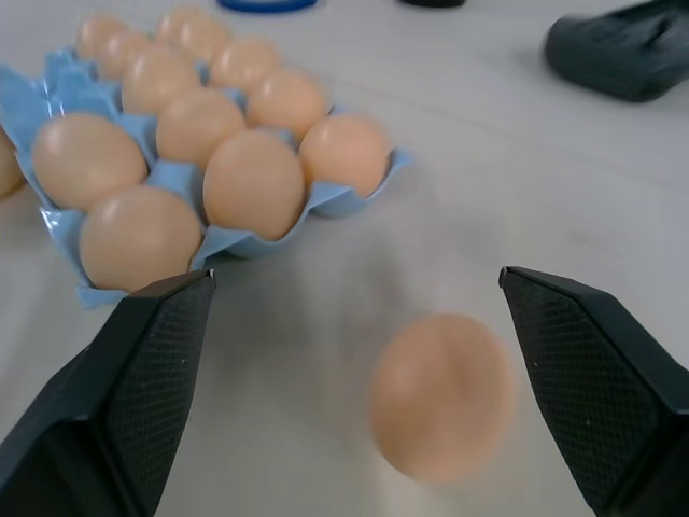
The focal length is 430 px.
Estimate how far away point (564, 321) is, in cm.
7.7
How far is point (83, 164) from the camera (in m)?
0.177
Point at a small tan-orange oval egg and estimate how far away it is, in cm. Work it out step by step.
Location: (140, 241)
Endpoints: (81, 259), (195, 216)
Size in the image = sqrt((195 - 81)^2 + (259 - 216)^2) = 122 px
Physical size ≈ 4.3 cm
Depth = focal length * physical size / size in the image = 430 * 4.3 / 122 = 15.2 cm
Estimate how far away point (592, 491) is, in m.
0.068
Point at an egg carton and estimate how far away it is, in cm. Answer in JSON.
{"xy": [70, 91], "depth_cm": 26.5}
